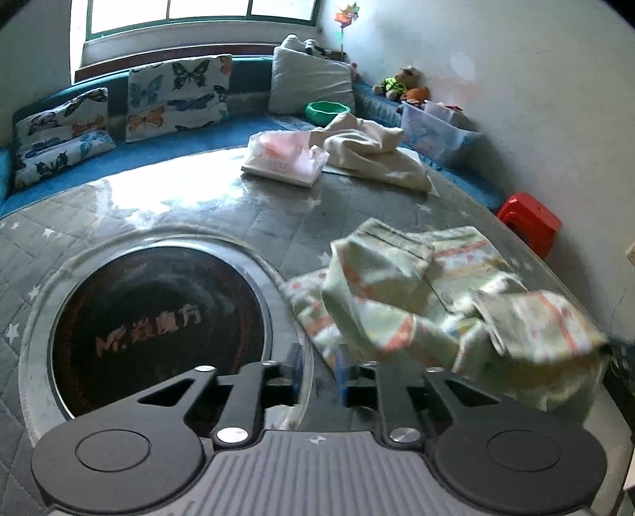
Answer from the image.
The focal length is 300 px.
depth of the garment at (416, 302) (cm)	30.7
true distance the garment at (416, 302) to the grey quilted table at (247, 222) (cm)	22.8
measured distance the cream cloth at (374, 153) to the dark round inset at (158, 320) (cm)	46.0
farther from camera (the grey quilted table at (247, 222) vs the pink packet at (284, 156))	pink packet
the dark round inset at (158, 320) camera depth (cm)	25.1
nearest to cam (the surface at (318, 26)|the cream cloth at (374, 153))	cream cloth at (374, 153)
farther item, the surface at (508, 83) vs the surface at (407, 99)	surface at (407, 99)
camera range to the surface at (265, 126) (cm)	146.3
